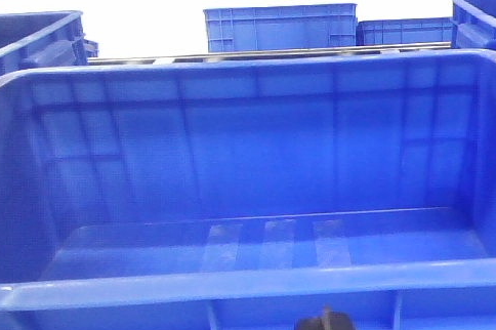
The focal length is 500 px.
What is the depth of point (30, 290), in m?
0.18
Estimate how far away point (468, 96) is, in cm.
46.0
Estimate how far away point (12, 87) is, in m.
0.42
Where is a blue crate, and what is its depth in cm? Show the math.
Position in the image: (303, 26)
Endpoints: (207, 30), (354, 24)
Size in pixels = √((354 - 207)² + (30 - 24)²) = 147 px
Actual size ≈ 40.7 cm
Distance = focal length · actual size / size in pixels = 500 · 40.7 / 147 = 138.4 cm
